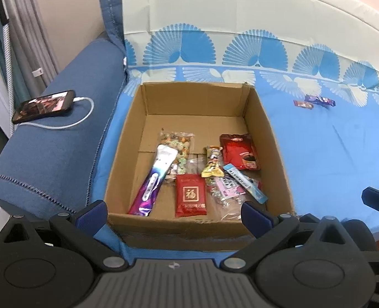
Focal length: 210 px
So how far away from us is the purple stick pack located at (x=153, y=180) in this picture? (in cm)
Approximately 37.5 cm
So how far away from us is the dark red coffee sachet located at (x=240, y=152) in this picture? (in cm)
Approximately 44.7 cm
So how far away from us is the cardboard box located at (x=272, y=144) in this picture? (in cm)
Approximately 36.2 cm
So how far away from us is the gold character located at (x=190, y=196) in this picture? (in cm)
Approximately 37.2 cm
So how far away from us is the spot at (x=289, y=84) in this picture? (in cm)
Approximately 69.1 cm
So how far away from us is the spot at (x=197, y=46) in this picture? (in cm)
Approximately 67.7 cm
